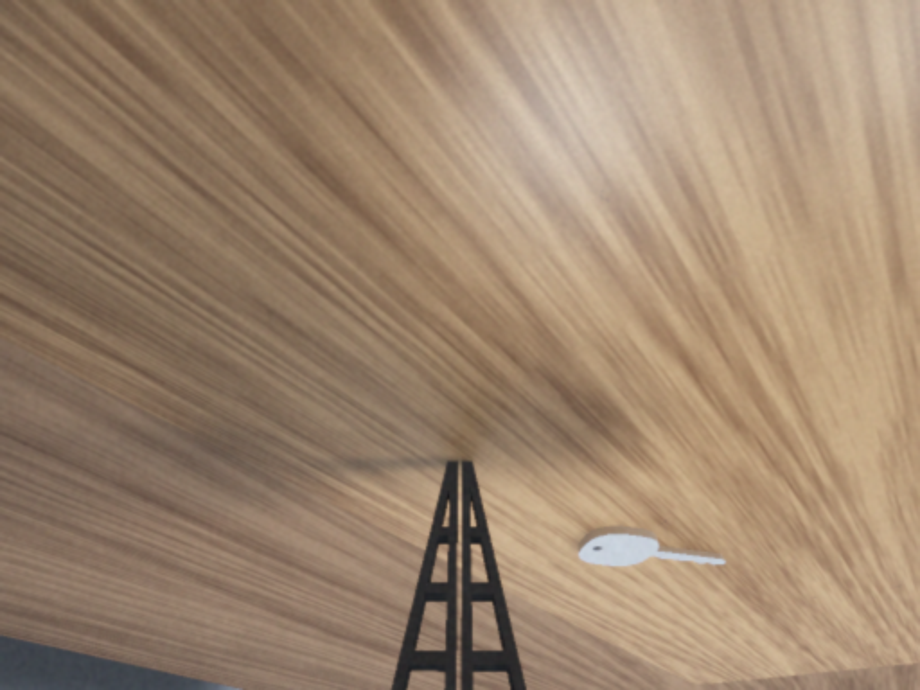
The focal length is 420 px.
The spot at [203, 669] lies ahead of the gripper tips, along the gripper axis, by 14mm.
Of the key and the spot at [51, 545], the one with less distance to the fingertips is the key.
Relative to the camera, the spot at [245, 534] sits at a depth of 171mm.
